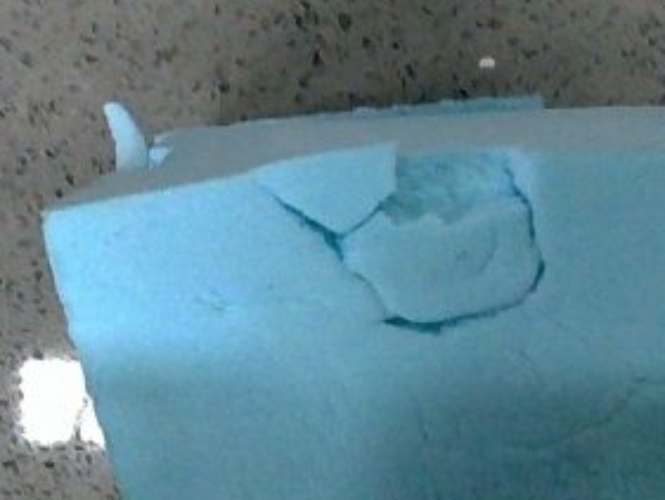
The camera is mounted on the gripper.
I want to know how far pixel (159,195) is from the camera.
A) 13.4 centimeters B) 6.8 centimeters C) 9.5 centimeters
B
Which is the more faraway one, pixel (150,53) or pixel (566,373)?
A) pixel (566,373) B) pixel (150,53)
B
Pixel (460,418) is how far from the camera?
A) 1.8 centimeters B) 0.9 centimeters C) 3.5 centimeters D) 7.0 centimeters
D
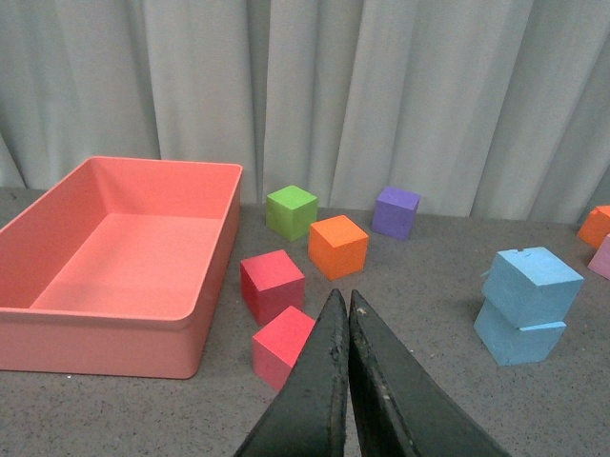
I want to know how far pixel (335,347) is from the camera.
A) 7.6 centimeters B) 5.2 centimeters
A
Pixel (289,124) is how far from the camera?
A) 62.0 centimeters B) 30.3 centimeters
A
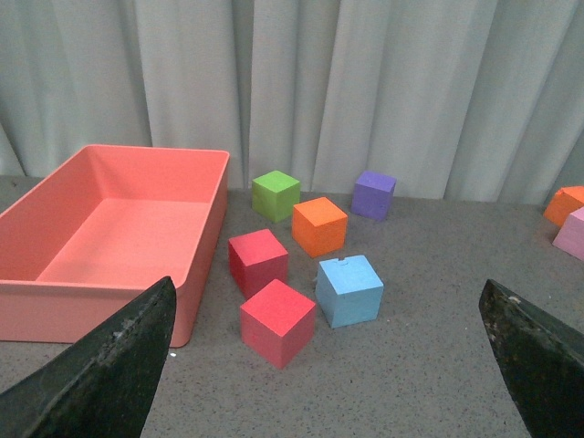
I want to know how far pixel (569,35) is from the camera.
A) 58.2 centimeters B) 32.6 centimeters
A
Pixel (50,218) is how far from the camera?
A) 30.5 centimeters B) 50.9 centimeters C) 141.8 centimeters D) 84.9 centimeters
B
